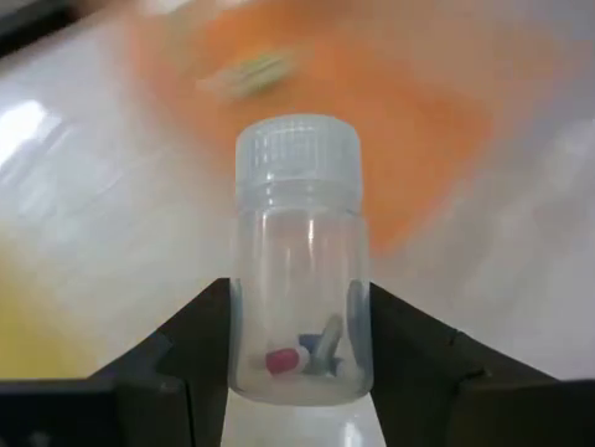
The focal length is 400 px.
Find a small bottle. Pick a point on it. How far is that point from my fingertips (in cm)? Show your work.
Where the fingertips would meet: at (296, 298), depth ≈ 11.0 cm
Small bottle: at (300, 317), depth ≈ 8.5 cm
Forward = object depth − fingertip depth = 8.5 − 11.0 = -2.5 cm
Right of the fingertips ≈ -0.1 cm
Down from the fingertips ≈ 0.0 cm
Total distance = √(forward² + right² + down²) = √((-2.5)² + (-0.1)² + 0.0²) = 2.5 cm
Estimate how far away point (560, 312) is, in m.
0.269
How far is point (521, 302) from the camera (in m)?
0.269
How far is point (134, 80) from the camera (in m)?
0.330
